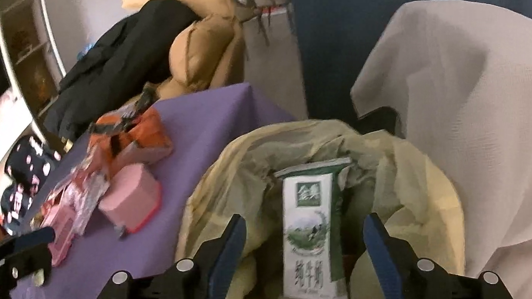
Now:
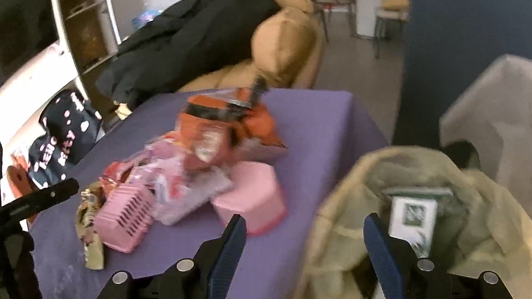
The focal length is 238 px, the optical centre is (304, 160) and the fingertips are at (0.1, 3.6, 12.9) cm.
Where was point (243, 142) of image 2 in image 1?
[125, 148]
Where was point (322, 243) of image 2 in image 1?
[188, 233]
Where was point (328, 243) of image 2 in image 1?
[198, 233]
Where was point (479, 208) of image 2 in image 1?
[387, 172]
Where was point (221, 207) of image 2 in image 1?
[102, 208]
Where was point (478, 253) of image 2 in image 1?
[393, 226]
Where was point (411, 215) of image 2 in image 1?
[306, 194]
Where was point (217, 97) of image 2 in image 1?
[117, 114]
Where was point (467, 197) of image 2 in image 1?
[371, 163]
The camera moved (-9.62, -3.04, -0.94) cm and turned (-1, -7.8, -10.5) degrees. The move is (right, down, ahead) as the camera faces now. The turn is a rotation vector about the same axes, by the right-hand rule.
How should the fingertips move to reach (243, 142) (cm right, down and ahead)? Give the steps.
Match in image 1: (125, 148)
Lens distortion: too large to triangulate
Estimated depth: about 23.7 cm
Right of the camera = (x - centre x) * depth / focal length = (243 - 304) * 23.7 / 238 = -6.1 cm
Down from the camera = (y - centre y) * depth / focal length = (142 - 160) * 23.7 / 238 = -1.8 cm
From the fingertips = (right, down, depth) - fingertips = (-6.1, -1.8, 23.7) - (0.1, 3.6, 12.9) = (-6.2, -5.4, 10.8) cm
Between the fingers? no
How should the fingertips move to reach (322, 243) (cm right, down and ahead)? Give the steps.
Match in image 1: (188, 233)
Lens distortion: too large to triangulate
Estimated depth: about 19.7 cm
Right of the camera: about 1.5 cm
Down from the camera: about 7.2 cm
From the fingertips = (right, down, depth) - fingertips = (1.5, 7.2, 19.7) - (0.1, 3.6, 12.9) = (1.4, 3.6, 6.8) cm
Between the fingers? no
